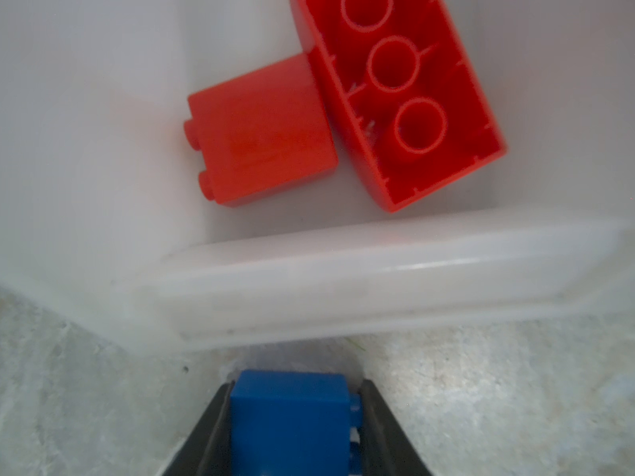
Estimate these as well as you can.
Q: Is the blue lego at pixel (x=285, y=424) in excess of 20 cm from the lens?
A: No.
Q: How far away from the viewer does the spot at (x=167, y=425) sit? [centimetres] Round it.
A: 10 cm.
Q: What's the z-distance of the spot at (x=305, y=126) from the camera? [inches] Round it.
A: 3 in.
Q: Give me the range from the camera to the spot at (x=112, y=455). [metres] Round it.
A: 0.10 m.
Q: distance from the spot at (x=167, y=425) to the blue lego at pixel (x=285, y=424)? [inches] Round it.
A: 2 in.
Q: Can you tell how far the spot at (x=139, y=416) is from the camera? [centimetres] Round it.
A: 10 cm.
